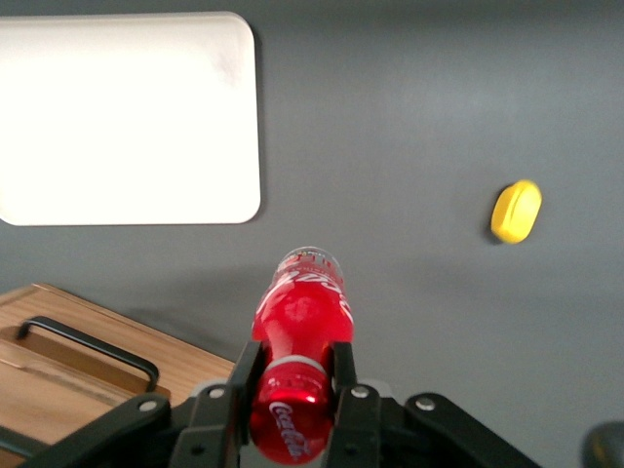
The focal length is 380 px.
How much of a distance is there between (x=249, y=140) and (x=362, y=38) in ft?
0.65

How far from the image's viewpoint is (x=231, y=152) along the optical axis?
1.684 feet

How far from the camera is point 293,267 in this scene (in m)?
0.21

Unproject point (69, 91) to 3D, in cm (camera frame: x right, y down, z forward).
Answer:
(-33.1, -19.3, 49.9)

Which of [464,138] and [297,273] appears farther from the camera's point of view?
[464,138]

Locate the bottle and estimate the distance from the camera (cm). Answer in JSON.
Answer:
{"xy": [300, 366], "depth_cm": 12.4}

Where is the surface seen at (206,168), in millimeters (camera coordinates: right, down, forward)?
(-152, -92, 518)

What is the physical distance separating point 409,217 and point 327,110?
0.612 ft

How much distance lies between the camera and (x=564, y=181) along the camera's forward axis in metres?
0.52

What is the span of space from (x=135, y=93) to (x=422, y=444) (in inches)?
21.42

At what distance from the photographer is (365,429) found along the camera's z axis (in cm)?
8.5

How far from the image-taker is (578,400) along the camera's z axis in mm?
581

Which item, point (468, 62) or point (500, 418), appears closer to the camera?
point (468, 62)

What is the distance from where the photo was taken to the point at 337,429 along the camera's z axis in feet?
0.28

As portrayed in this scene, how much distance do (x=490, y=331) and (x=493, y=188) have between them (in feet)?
0.70

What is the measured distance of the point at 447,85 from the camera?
495 mm

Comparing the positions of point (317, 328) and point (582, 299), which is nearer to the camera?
point (317, 328)

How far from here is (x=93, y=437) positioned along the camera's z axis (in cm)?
9.0
